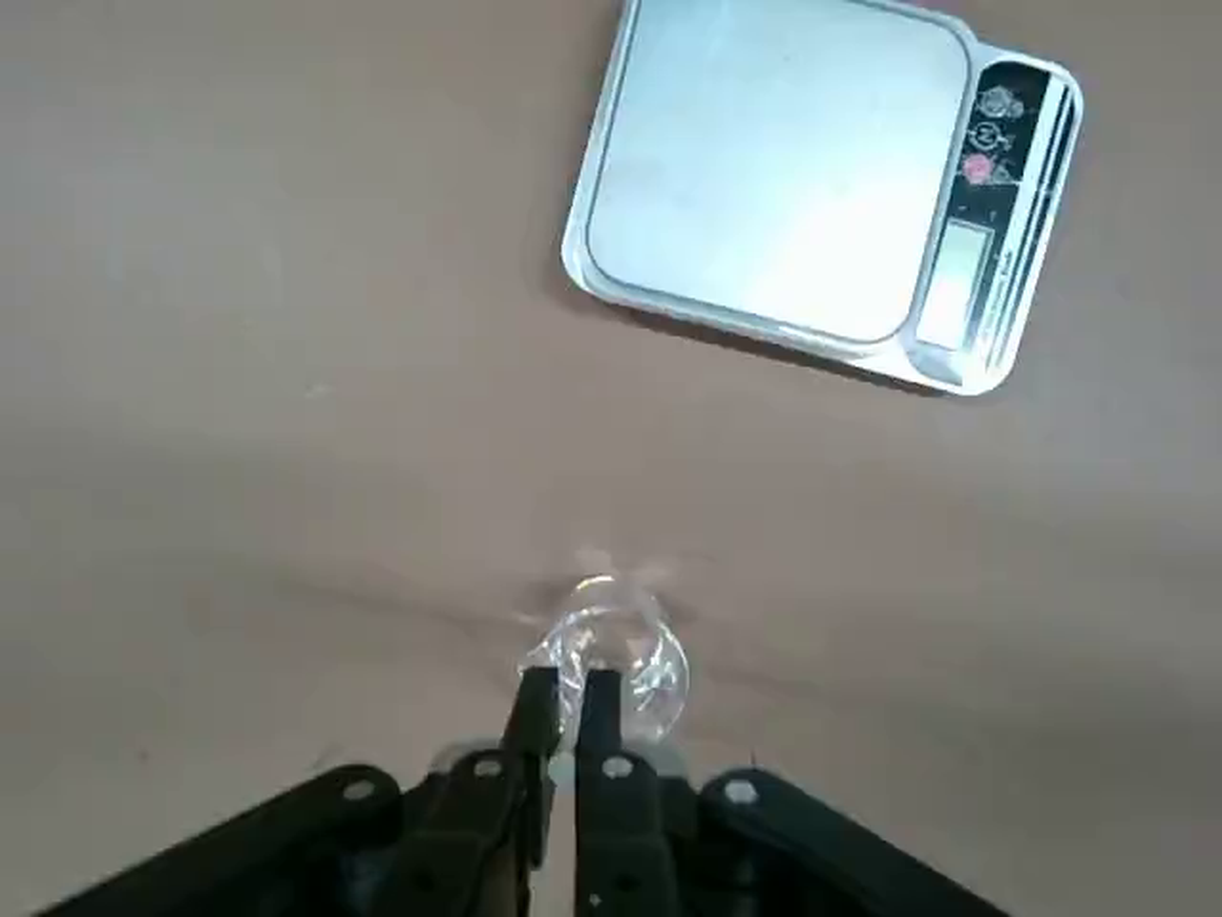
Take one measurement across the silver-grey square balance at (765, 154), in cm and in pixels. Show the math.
Actual size ~ 20.1 cm
Opposite edges: (598, 110), (1048, 231)
Size in pixels = sqrt((1048 - 598)**2 + (231 - 110)**2) = 466 px
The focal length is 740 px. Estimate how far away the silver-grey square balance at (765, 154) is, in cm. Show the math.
Distance = focal length * actual size / size in pixels = 740 * 20.1 / 466 = 31.9 cm
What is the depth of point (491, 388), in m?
0.341
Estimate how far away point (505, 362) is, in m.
0.340
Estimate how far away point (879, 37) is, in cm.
30.2
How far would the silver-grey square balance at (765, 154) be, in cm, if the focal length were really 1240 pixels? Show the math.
Distance = focal length * actual size / size in pixels = 1240 * 20.1 / 466 = 53.5 cm
